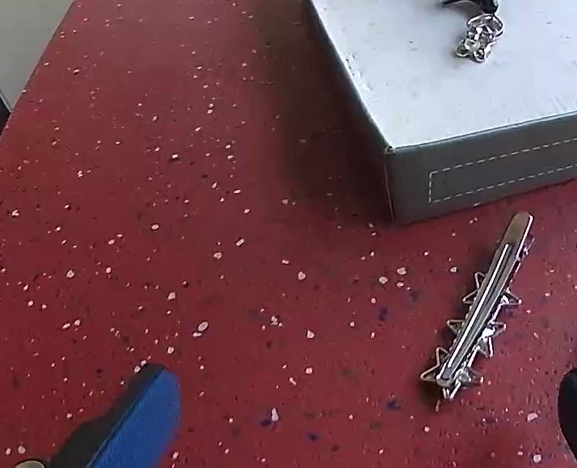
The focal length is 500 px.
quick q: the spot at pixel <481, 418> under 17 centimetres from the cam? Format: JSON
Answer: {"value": true}
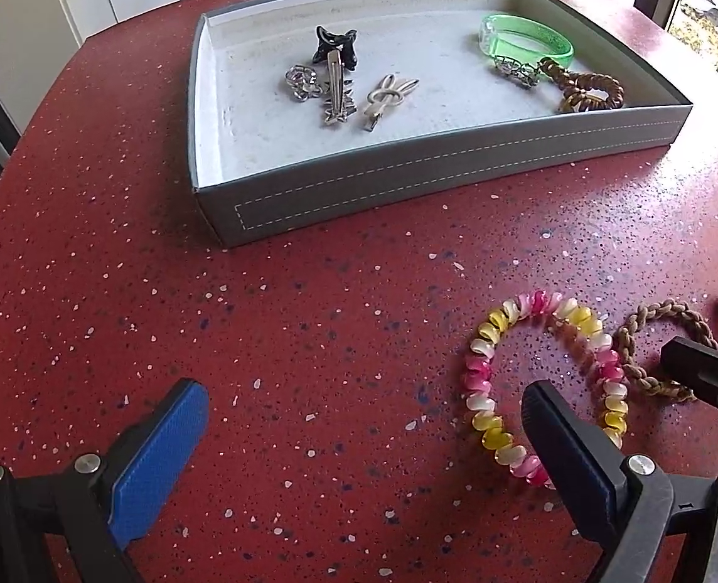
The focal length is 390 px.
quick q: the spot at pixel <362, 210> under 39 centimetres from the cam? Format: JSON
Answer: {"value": true}
